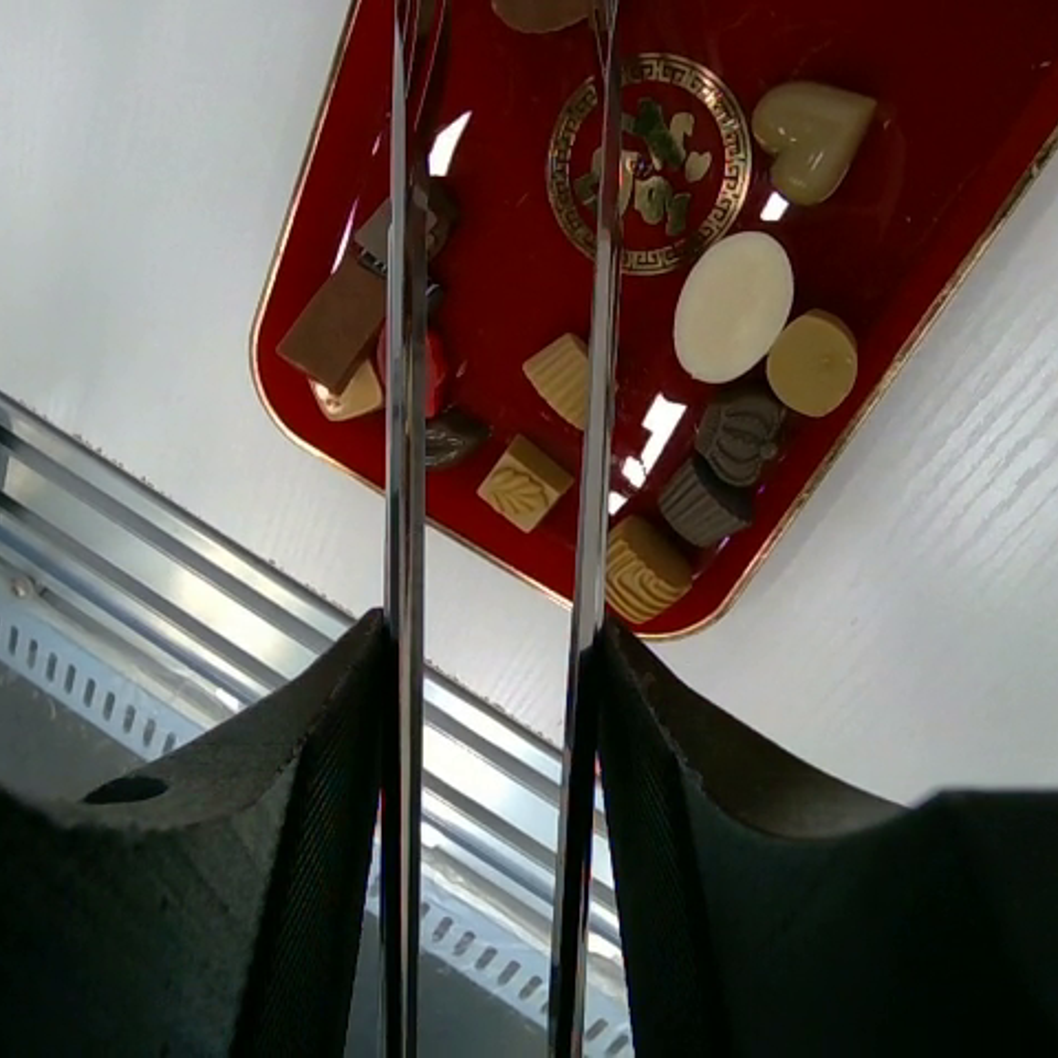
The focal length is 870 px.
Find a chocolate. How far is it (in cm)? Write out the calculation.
Position in the image: (704, 508)
Edge pixels: (670, 481), (735, 530)
Size in pixels = √((735 - 670)² + (530 - 481)²) = 81 px
True size ≈ 2.3 cm
Depth = focal length × true size / size in pixels = 870 × 2.3 / 81 = 24.7 cm
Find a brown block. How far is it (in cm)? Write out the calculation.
Position in the image: (527, 483)
Edge pixels: (500, 514), (547, 456)
Size in pixels = √((547 - 500)² + (514 - 456)²) = 75 px
True size ≈ 2.3 cm
Depth = focal length × true size / size in pixels = 870 × 2.3 / 75 = 26.7 cm
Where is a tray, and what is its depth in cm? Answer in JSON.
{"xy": [977, 87], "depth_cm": 19.8}
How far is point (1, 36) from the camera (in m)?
0.279
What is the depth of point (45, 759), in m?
0.413
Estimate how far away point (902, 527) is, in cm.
24.4
